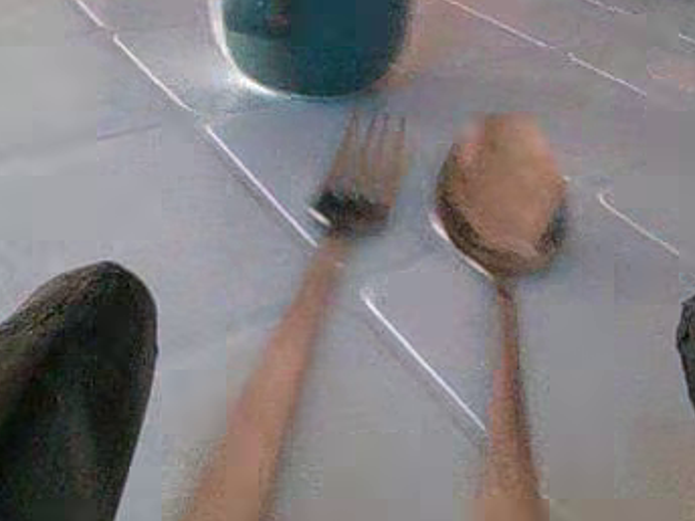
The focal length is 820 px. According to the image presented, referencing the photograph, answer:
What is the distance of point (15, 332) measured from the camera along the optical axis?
3.04 inches

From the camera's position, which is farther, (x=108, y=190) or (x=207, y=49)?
(x=207, y=49)

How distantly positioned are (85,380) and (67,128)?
19.3cm

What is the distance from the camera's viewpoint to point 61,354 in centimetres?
7.5

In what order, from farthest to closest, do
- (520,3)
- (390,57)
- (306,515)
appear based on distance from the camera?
(520,3)
(390,57)
(306,515)

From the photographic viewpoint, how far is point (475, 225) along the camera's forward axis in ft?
0.69

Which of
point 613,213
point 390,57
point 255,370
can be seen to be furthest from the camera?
point 390,57

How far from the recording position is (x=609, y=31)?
43.2cm

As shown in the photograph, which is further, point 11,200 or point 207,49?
point 207,49

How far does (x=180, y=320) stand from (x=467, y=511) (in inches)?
2.90

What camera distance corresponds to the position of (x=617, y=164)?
0.28 meters

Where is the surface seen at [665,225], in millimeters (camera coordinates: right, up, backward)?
(95, 11, -242)

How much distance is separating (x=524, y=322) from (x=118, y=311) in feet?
0.39

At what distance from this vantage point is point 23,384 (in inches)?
2.74

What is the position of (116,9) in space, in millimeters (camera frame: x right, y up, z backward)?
(-105, 114, -370)

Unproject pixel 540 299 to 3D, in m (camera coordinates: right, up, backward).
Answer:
(0.047, -0.009, -0.196)

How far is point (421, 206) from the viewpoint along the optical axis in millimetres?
230

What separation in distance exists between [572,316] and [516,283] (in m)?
0.02

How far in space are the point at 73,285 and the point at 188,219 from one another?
0.413ft

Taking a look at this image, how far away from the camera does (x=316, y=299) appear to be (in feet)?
0.61

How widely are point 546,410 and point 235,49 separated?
7.06 inches

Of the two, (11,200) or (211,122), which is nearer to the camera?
(11,200)

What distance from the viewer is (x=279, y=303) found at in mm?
184
